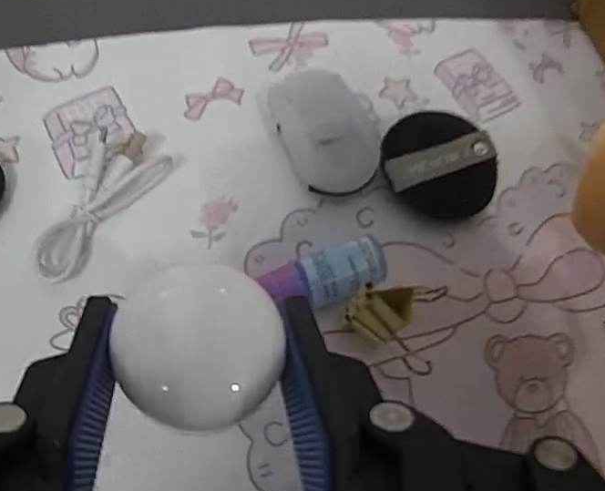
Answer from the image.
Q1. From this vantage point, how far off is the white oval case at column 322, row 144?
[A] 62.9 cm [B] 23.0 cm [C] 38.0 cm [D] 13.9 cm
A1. B

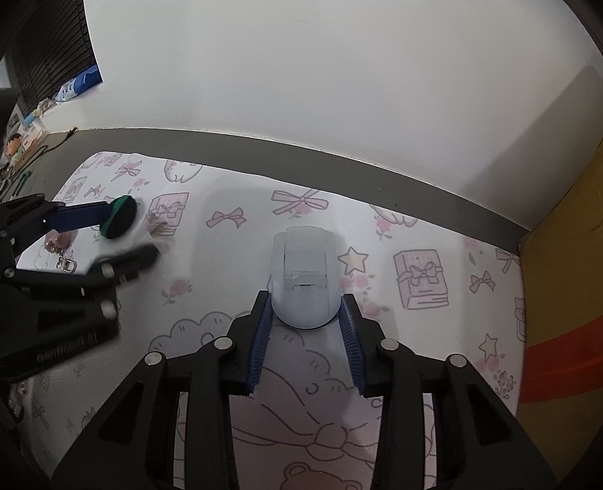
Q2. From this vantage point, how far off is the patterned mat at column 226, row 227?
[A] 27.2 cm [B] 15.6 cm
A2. B

